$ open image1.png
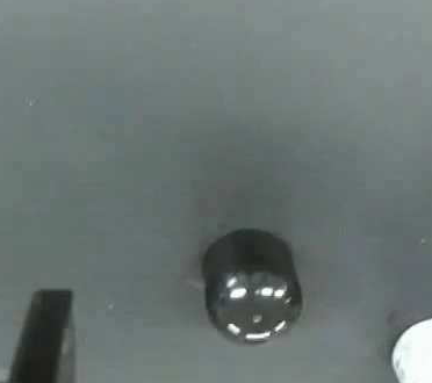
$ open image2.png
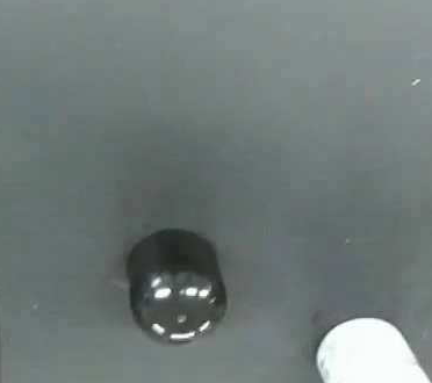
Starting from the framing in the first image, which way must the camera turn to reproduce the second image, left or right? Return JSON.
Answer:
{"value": "right"}
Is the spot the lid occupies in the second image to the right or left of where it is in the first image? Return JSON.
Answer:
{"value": "left"}
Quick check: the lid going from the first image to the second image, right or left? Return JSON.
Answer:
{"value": "left"}
